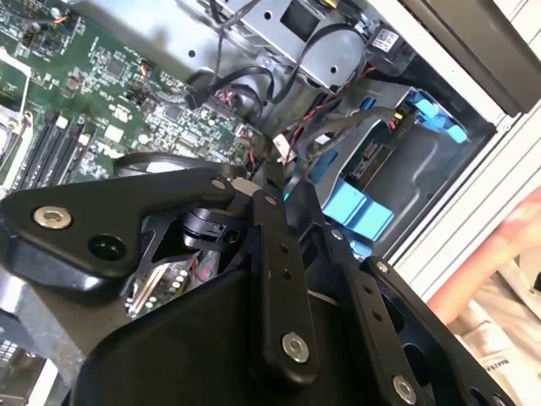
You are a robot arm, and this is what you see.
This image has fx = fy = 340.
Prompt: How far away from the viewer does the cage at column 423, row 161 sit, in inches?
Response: 10.6 in

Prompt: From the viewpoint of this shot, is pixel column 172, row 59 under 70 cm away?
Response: Yes

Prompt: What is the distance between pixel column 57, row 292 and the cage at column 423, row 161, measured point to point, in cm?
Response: 26.7 cm

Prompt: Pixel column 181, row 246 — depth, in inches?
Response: 4.1 in

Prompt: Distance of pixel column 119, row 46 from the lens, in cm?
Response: 28.0 cm

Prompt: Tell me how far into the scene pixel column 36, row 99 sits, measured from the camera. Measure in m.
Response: 0.281 m

